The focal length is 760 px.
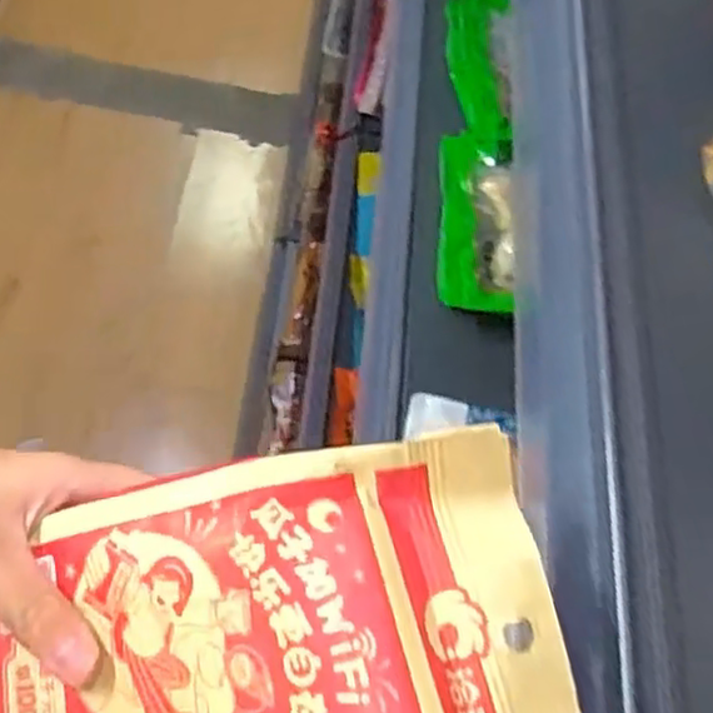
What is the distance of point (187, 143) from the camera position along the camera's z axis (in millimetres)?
1620

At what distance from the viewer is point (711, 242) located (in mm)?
373

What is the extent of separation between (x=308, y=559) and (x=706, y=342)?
0.21 m

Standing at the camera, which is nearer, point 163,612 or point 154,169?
point 163,612

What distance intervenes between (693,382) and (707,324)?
0.03 meters

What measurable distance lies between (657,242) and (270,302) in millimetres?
1118

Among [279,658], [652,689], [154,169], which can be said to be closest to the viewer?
[279,658]

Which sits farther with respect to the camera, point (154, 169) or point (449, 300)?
point (154, 169)

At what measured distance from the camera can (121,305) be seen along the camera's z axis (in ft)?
4.88

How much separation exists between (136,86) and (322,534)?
5.537ft

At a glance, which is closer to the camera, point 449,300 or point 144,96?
point 449,300

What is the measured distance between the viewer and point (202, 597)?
0.827 ft

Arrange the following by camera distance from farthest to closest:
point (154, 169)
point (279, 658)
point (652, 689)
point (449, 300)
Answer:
point (154, 169) > point (449, 300) > point (652, 689) > point (279, 658)

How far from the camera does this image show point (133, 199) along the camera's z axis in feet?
5.11

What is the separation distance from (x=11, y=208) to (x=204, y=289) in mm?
460

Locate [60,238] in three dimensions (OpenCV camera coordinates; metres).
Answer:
(-0.633, -0.251, 1.501)

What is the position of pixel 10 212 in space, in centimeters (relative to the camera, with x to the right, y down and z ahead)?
(-74.4, -30.7, 148.2)

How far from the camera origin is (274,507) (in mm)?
258

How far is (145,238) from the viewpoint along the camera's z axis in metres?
1.53

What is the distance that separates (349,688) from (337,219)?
3.338 ft

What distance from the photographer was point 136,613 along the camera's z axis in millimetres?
255

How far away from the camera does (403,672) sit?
0.25m

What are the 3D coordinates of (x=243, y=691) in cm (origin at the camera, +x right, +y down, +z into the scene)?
(-3.8, 9.5, 24.4)
